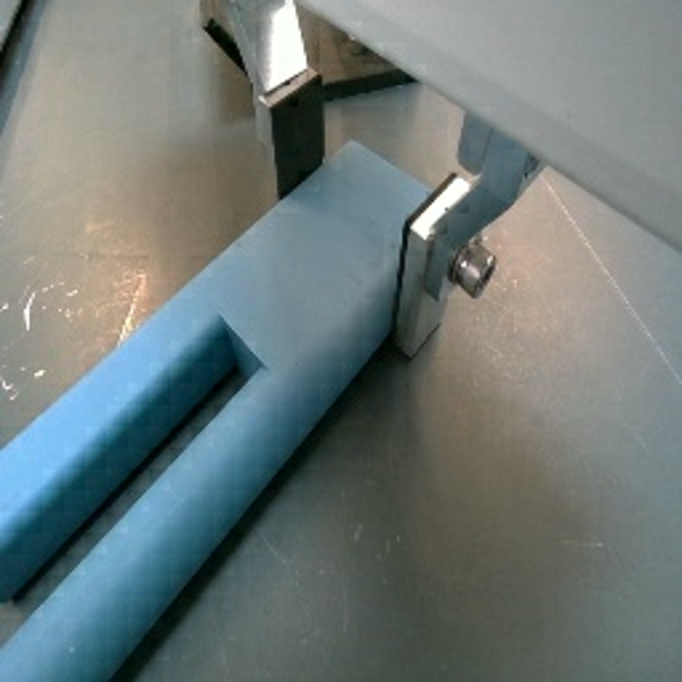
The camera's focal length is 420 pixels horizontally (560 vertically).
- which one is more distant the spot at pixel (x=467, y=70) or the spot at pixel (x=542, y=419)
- Looks like the spot at pixel (x=542, y=419).
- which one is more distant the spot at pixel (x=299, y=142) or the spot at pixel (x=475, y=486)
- Looks like the spot at pixel (x=299, y=142).
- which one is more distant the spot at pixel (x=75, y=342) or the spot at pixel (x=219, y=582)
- Looks like the spot at pixel (x=75, y=342).
